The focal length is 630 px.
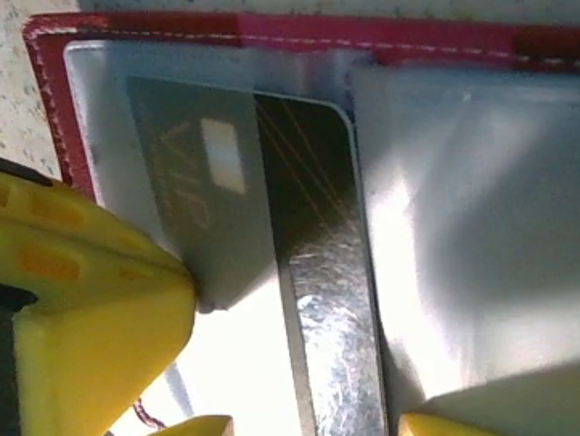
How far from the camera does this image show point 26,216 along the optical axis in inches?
4.27

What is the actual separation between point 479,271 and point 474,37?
1.02 inches

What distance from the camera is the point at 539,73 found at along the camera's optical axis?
0.197ft

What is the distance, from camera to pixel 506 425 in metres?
0.08

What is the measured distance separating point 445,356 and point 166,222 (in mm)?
61

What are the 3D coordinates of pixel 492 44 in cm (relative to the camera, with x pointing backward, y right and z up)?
(-6.4, 2.1, 1.8)

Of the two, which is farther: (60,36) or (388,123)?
(60,36)

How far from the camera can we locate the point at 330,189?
0.08 m

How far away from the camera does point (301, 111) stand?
8.2 cm

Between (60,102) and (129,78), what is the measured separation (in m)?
0.03

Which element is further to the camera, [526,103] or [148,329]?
[148,329]

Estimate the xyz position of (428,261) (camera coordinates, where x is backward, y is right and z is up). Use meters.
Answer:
(-0.076, 0.017, -0.005)

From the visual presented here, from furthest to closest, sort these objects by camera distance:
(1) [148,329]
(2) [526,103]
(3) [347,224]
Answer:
(1) [148,329], (3) [347,224], (2) [526,103]

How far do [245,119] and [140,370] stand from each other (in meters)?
0.05

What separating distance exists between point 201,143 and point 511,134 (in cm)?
5.2

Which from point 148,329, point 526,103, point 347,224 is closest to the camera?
point 526,103

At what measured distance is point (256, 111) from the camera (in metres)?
0.09

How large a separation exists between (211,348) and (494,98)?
0.09m

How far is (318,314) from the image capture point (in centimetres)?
9.6

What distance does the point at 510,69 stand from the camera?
6.2cm

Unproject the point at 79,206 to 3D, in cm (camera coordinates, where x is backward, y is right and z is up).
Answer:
(-12.2, -4.0, 0.2)

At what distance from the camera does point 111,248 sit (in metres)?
0.11

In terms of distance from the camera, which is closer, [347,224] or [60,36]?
[347,224]
